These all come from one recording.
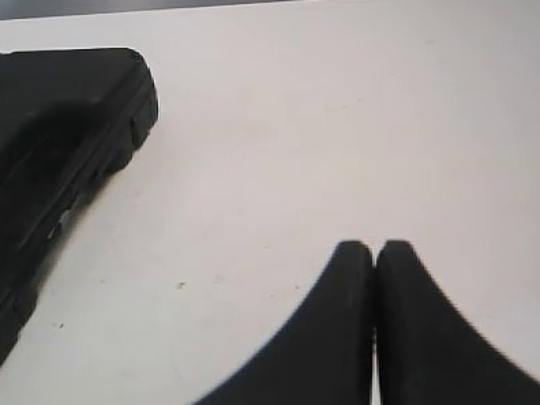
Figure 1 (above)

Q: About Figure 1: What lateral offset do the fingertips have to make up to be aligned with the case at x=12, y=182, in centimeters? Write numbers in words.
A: Twenty centimetres left.
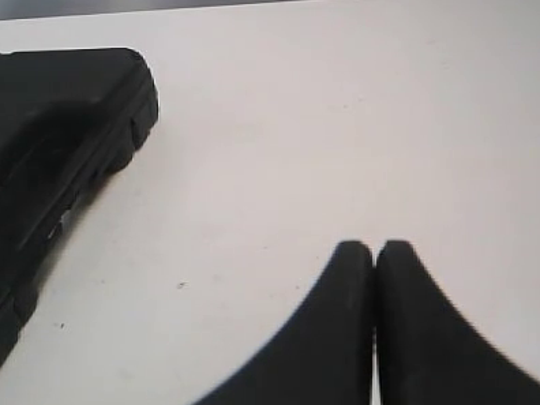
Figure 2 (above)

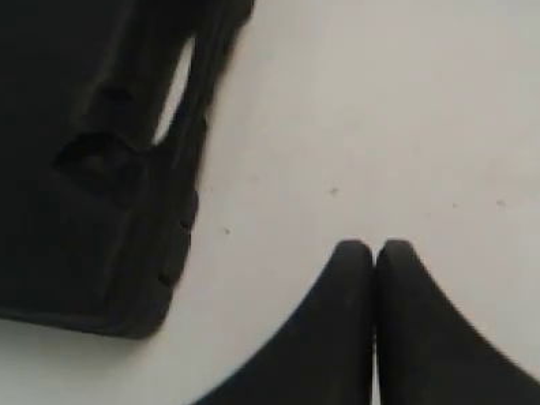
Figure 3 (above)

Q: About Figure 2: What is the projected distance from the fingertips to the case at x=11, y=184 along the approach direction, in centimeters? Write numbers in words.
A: Twenty-five centimetres.
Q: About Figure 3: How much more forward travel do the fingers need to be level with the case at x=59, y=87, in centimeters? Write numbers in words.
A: Twenty-three centimetres.
